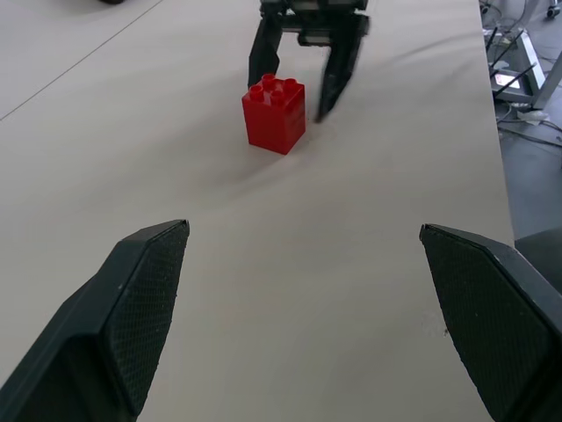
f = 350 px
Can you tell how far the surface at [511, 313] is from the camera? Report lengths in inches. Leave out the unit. 2.5
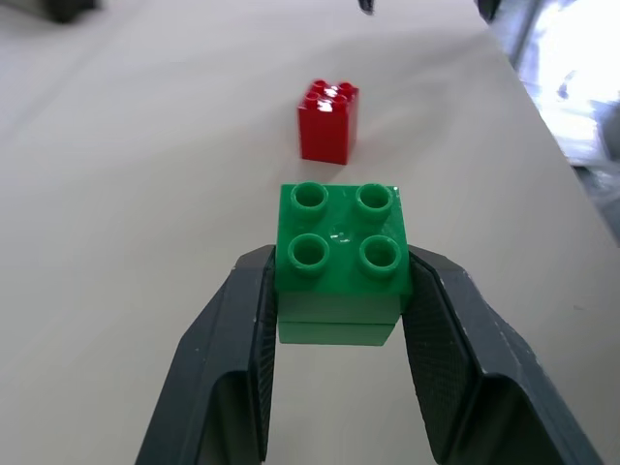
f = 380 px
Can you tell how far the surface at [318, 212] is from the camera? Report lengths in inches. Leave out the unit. 3.7
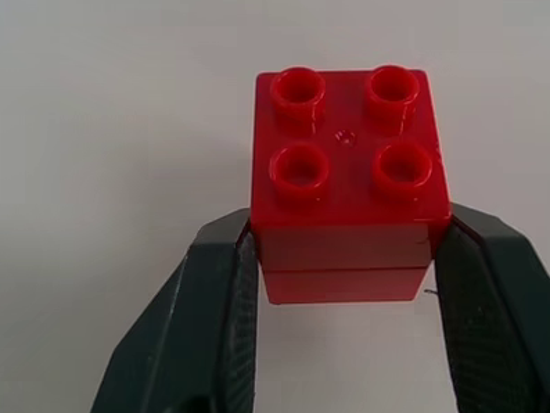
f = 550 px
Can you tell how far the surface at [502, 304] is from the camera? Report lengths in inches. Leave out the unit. 2.5
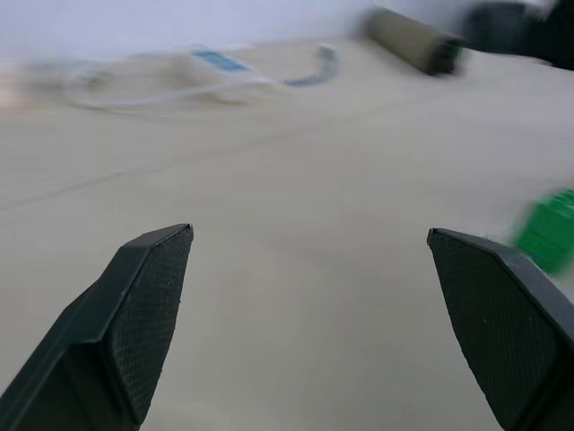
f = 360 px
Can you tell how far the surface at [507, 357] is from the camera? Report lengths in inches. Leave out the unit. 2.6
